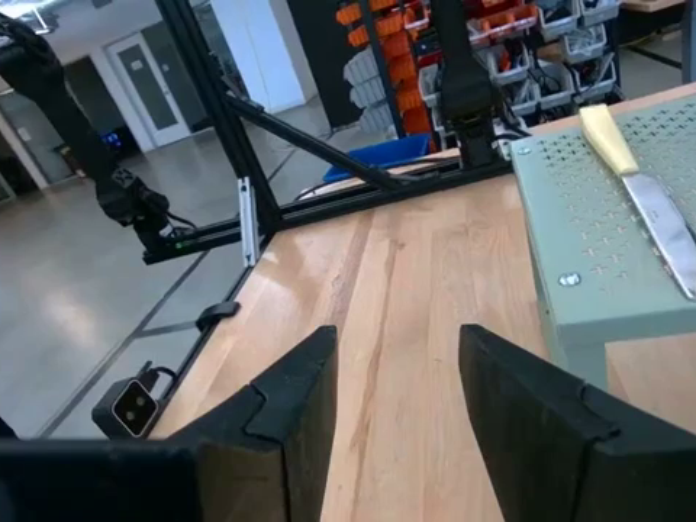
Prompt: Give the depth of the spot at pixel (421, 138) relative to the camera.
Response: 2.55 m, roughly.

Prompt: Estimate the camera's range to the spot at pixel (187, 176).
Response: I'd say 4.47 m.

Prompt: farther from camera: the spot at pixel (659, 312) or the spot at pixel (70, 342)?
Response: Looks like the spot at pixel (70, 342).

